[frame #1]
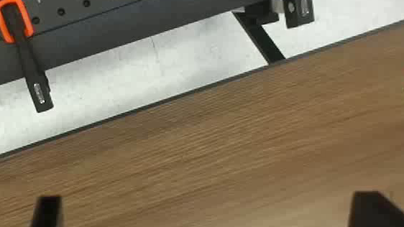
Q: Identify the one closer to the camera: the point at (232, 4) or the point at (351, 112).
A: the point at (232, 4)
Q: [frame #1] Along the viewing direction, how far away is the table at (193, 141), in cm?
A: ~59.0 centimeters
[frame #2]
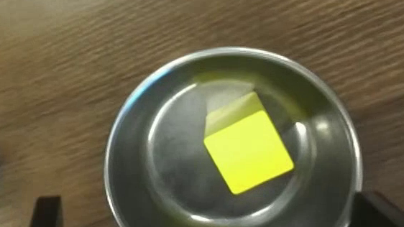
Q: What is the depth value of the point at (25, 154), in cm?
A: ~31.7 centimeters
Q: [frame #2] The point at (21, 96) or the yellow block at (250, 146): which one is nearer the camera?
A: the yellow block at (250, 146)
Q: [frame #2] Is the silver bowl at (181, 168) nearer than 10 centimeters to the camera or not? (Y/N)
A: N
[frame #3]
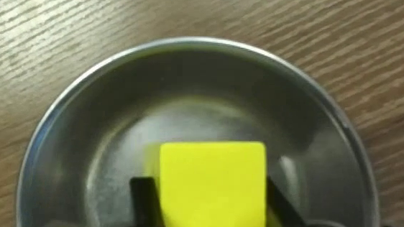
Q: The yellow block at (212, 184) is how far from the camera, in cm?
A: ~15.8 centimeters
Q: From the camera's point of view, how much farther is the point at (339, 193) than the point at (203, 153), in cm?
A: ~3.9 centimeters
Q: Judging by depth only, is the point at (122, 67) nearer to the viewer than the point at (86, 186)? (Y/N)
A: Y
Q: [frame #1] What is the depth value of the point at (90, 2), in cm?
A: ~49.6 centimeters
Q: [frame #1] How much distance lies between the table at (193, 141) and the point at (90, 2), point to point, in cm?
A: ~19.1 centimeters
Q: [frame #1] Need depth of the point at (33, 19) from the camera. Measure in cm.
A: ~48.4 centimeters
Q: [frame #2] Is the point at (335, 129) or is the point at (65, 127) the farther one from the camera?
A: the point at (65, 127)
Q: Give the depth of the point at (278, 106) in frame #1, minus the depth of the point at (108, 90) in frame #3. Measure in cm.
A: 41.0 centimeters
